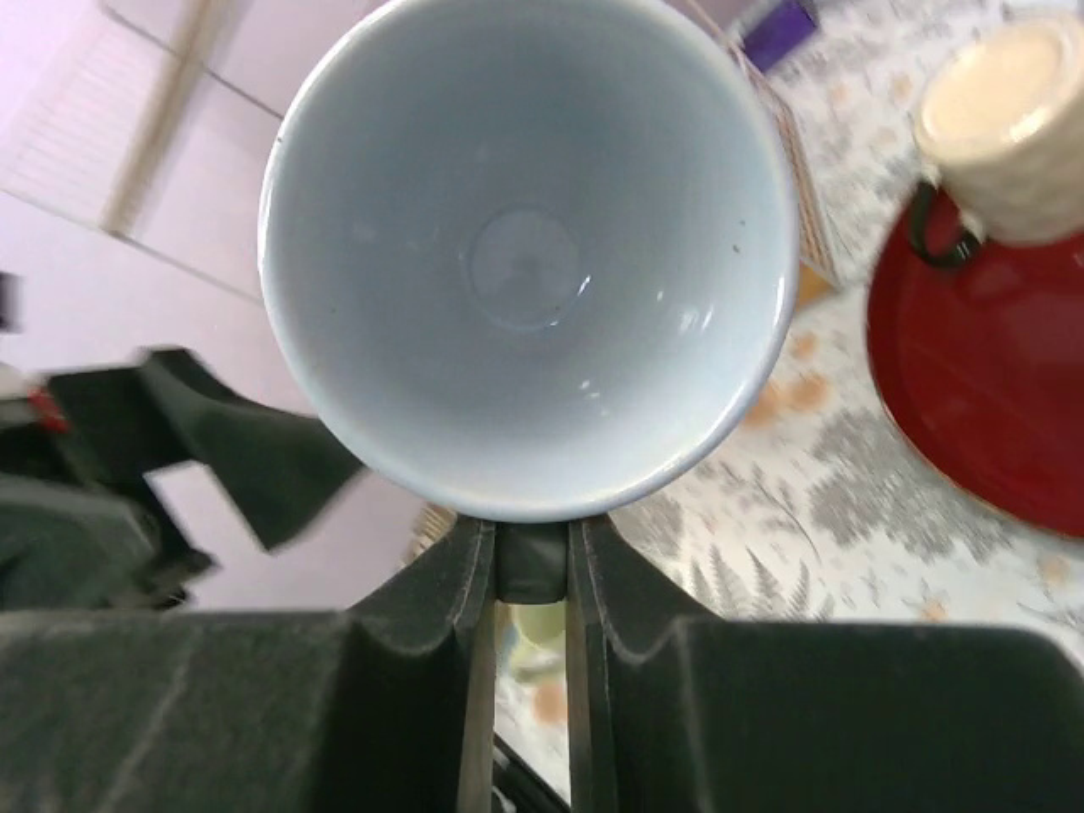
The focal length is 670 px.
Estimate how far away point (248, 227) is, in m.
0.681
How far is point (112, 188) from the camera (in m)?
0.614
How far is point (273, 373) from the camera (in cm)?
71.0
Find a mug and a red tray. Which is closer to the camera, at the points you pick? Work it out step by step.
Mug: at (1000, 119), depth ≈ 32.8 cm
Red tray: at (976, 348), depth ≈ 38.4 cm
Comparison: 32.8 < 38.4
Closer to the camera: mug
